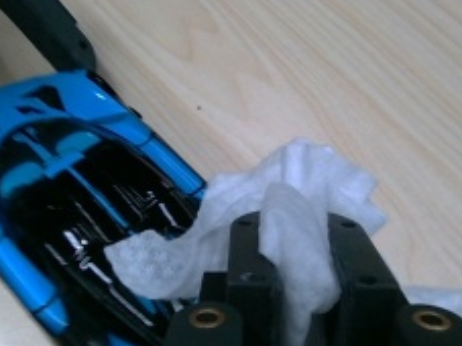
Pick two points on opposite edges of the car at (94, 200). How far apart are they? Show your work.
Physical span ≈ 6.2 cm
Edge pixels: (4, 280), (163, 141)
Span in pixels = √((163 − 4)² + (280 − 141)²) = 211 px
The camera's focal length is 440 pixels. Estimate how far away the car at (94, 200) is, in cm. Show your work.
Distance from the camera = focal length × physical span / span in pixels = 440 × 6.2 / 211 = 12.9 cm
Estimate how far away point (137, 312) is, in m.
0.10
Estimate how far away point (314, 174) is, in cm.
9.3
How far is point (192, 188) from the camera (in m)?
0.14
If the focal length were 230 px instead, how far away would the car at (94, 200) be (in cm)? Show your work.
Distance from the camera = focal length × physical span / span in pixels = 230 × 6.2 / 211 = 6.8 cm
